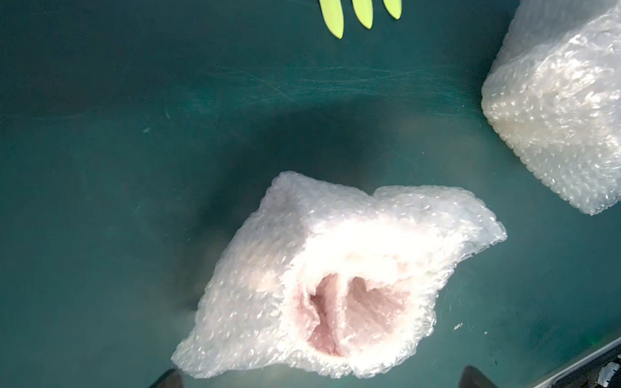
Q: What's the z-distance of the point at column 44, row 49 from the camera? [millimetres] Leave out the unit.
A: 185
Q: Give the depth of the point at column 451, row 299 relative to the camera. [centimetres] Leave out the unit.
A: 31.0
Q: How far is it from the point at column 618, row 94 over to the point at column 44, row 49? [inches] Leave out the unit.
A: 13.8
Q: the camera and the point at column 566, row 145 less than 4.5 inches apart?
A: nope
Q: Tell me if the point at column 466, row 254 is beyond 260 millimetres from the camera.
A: nope
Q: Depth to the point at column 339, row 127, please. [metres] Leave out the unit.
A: 0.240
